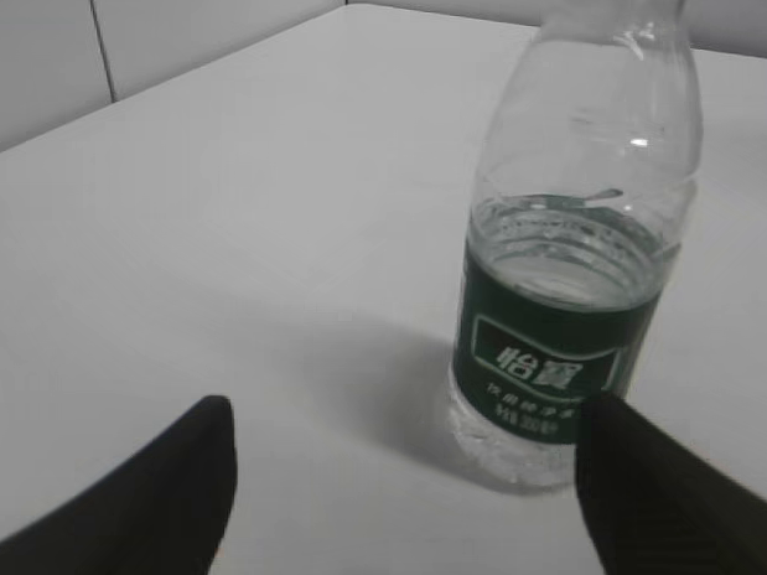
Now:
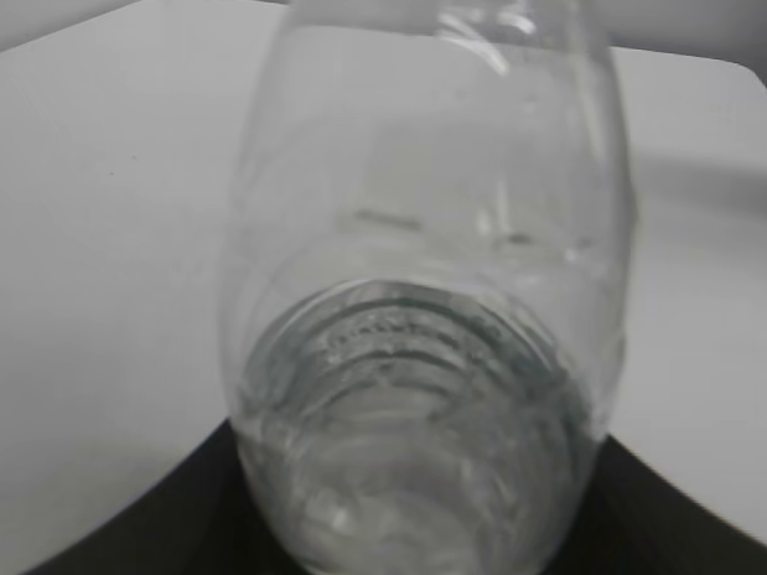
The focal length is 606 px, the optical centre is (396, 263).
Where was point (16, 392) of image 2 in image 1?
[303, 286]
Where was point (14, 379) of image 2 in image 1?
[300, 279]
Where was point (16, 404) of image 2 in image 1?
[305, 293]
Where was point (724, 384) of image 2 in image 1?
out of view
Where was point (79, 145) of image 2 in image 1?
[313, 140]
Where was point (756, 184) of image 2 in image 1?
out of view
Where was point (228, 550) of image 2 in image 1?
on the gripper
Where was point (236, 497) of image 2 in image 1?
on the gripper
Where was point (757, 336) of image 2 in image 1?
out of view
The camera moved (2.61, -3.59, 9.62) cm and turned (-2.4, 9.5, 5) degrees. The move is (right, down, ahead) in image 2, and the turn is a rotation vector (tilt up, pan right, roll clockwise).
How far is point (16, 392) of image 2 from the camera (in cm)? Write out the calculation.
Match in image 1: (303, 286)
Lens distortion: small
With the camera's turn undone = (303, 286) rotated by (2.4, -9.5, -5) degrees = (198, 274)
Parallax in x = 198 - 16 = 182 px
Pixels from centre = 198 - 396 = -198 px
Depth = (focal length × move right - pixels from centre × move ahead) / parallax = (606 × 2.61 - (-198) × 9.62) / 182 = (1581.66 - (-1904.76)) / 182 = 3486.42 / 182 = 19.2 cm
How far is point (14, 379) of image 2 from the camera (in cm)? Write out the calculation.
Match in image 1: (300, 279)
Lens distortion: small
With the camera's turn undone = (300, 279) rotated by (2.4, -9.5, -5) degrees = (194, 267)
Parallax in x = 194 - 14 = 180 px
Pixels from centre = 194 - 396 = -202 px
Depth = (focal length × move right - pixels from centre × move ahead) / parallax = (606 × 2.61 - (-202) × 9.62) / 180 = (1581.66 - (-1943.24)) / 180 = 3524.9 / 180 = 19.6 cm
